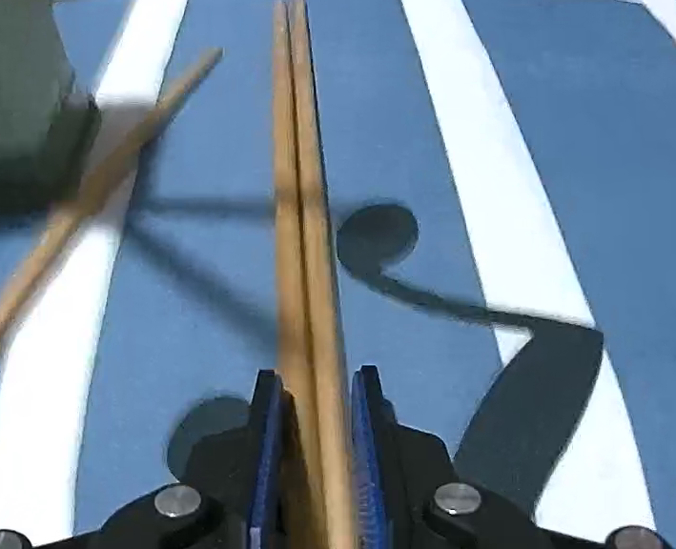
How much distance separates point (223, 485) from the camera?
0.086 meters

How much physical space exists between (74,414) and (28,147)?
87mm

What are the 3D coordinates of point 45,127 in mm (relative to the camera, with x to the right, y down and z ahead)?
(-95, -47, 170)

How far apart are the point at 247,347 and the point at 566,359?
0.082m

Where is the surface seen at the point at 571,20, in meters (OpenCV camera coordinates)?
(0.111, -0.118, 0.243)

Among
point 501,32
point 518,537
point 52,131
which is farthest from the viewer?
point 501,32

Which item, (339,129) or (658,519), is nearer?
(658,519)

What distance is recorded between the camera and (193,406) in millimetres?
139

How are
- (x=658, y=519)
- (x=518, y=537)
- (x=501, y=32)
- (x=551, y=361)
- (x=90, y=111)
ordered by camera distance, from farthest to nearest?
1. (x=501, y=32)
2. (x=90, y=111)
3. (x=551, y=361)
4. (x=658, y=519)
5. (x=518, y=537)

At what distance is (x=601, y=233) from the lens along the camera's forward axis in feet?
0.545

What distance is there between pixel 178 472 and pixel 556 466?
0.087m

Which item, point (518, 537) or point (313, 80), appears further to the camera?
point (313, 80)

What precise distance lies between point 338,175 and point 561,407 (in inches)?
3.86

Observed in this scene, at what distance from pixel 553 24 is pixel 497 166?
0.108m

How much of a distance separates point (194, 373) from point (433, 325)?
0.062m

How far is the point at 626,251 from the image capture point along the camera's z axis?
16.1cm

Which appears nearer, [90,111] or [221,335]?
[221,335]

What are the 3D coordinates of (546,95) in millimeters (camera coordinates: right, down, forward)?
(80, -67, 207)

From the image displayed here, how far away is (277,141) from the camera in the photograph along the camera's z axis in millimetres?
191

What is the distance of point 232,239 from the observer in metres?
0.170

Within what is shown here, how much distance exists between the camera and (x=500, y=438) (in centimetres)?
13.0

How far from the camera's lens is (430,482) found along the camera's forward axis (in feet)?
0.286

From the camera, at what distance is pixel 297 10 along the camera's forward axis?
0.251 metres
